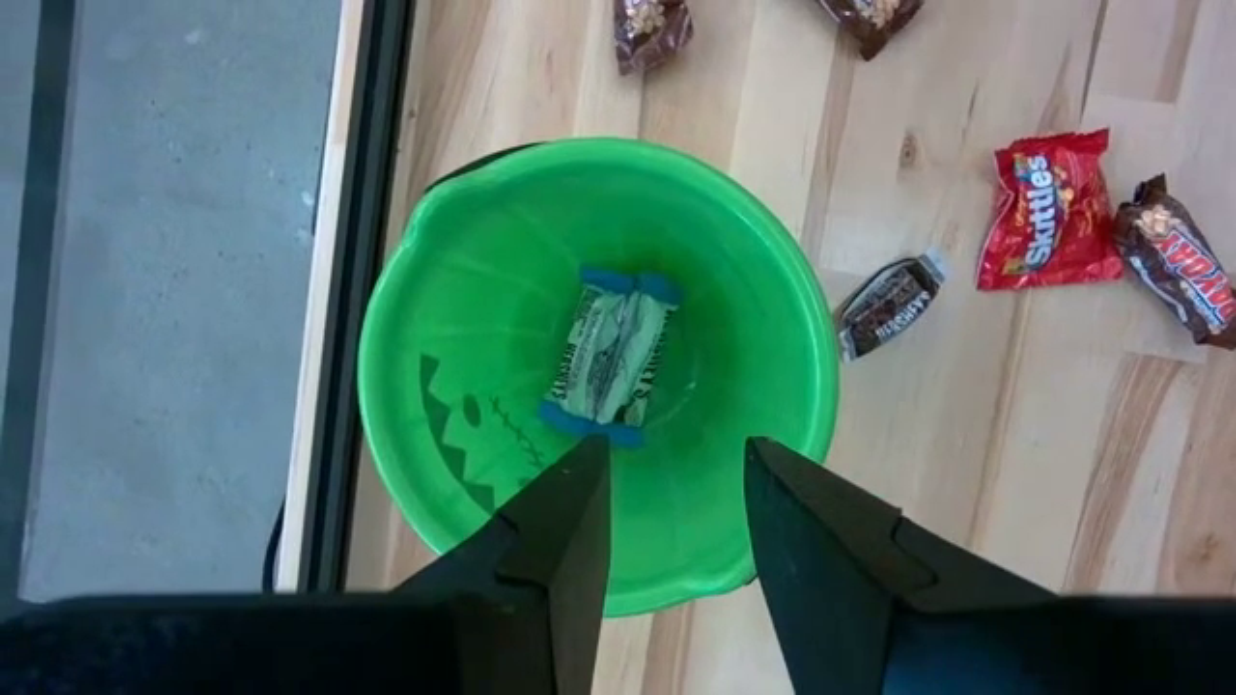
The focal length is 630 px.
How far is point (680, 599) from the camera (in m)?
0.218
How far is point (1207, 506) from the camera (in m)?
0.332
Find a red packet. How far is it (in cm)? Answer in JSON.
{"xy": [1049, 248], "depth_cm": 31.6}
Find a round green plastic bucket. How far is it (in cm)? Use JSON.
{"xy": [599, 203], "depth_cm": 25.0}
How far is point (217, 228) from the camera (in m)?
1.220
